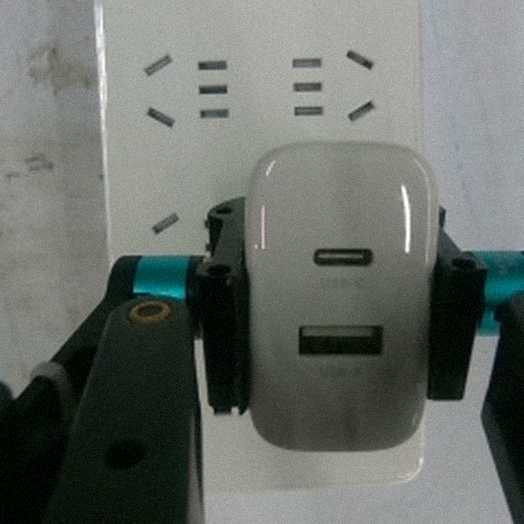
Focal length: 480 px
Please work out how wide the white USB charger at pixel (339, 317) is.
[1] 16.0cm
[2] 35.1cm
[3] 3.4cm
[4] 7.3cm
[3] 3.4cm
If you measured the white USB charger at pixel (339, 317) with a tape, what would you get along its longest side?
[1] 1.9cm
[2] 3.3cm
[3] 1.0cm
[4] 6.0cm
[4] 6.0cm
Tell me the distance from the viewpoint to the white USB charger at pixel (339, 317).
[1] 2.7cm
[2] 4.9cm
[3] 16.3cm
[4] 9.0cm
[4] 9.0cm
